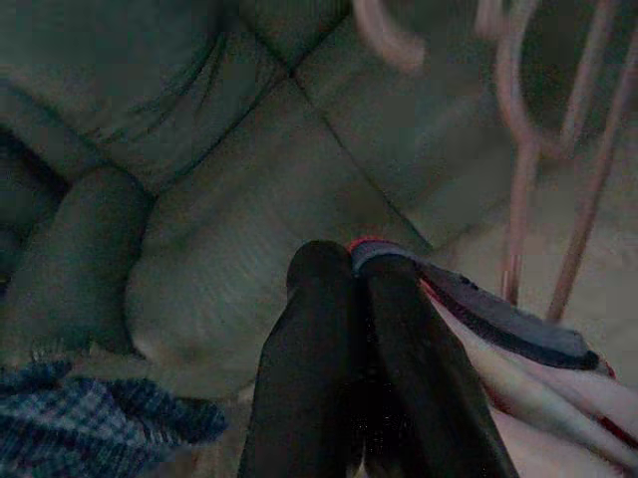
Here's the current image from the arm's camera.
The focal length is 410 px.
(1) Depth estimate for point (549, 234), please.
Solution: roughly 68.8 cm
(2) Tell me the distance from the viewpoint to point (259, 190).
Solution: roughly 64.2 cm
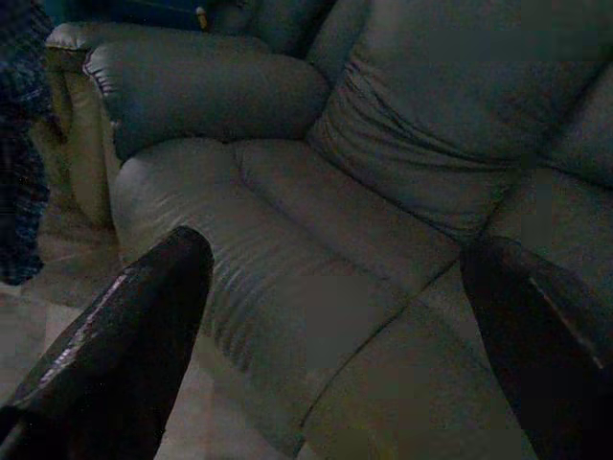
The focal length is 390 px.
(3) Depth estimate for point (157, 121), please.
Solution: roughly 67.5 cm
(4) Tell me the distance from the viewpoint to point (240, 103).
Solution: roughly 78.8 cm
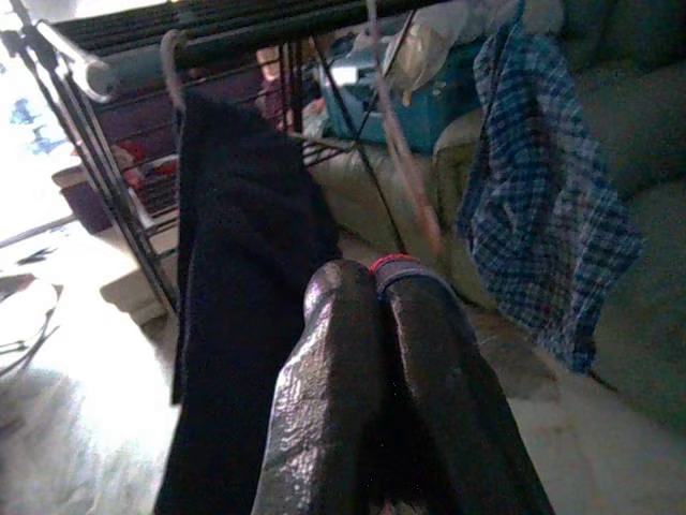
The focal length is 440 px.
(5) Depth estimate for point (658, 437), please.
Solution: roughly 79.5 cm
(6) Tell me the distance from the viewpoint to point (427, 24).
Solution: roughly 87.0 cm
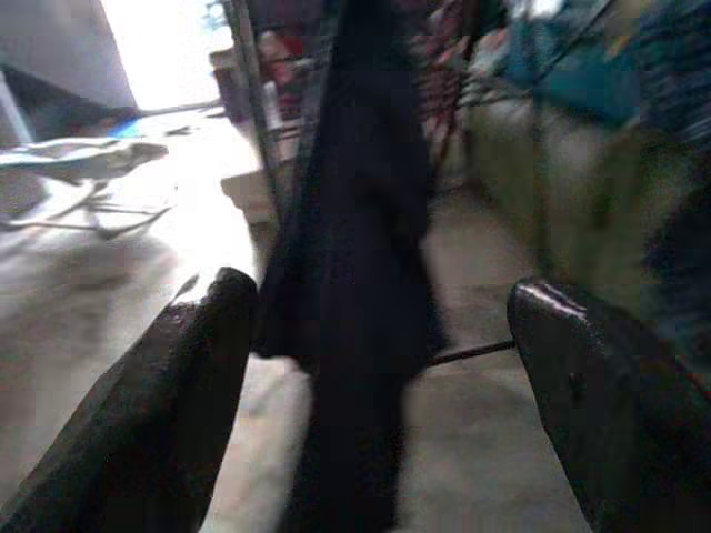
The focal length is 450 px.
(7) Depth estimate for point (211, 480), please.
Solution: roughly 7.6 cm
(8) Tell me the distance from the viewpoint to point (601, 433).
Solution: roughly 6.7 cm
